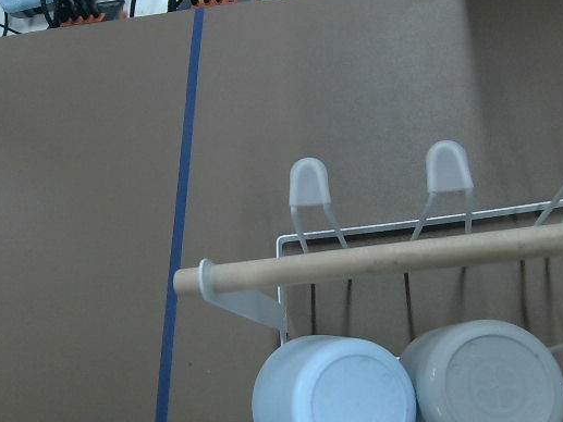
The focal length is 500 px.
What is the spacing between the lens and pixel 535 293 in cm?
35.2

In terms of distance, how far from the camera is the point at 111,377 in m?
0.409

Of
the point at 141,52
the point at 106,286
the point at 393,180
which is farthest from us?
the point at 141,52

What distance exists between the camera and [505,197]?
1.244 ft

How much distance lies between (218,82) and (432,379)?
354 mm

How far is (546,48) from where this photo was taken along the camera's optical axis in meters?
0.410

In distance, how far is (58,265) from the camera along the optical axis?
0.455 meters

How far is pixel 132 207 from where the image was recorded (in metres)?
0.456

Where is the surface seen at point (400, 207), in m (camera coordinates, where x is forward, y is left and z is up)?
(0.396, -0.094, 0.003)

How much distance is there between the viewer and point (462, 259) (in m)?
0.205

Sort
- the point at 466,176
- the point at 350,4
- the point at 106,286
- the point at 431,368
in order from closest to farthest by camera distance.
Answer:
the point at 431,368 → the point at 466,176 → the point at 106,286 → the point at 350,4

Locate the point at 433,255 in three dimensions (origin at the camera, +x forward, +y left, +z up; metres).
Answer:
(0.206, -0.064, -0.018)

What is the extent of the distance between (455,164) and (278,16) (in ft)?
1.014

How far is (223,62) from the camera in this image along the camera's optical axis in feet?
1.584

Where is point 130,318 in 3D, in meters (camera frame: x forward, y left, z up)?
(0.422, 0.125, -0.089)

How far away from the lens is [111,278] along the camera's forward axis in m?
0.438

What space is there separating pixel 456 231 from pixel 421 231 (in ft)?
0.085

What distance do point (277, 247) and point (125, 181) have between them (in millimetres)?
162

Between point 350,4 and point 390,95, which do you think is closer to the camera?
point 390,95

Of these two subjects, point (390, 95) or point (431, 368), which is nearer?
point (431, 368)

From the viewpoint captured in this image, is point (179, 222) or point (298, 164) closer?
point (298, 164)

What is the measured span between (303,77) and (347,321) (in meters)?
0.221

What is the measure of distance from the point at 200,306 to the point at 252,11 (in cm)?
28.4
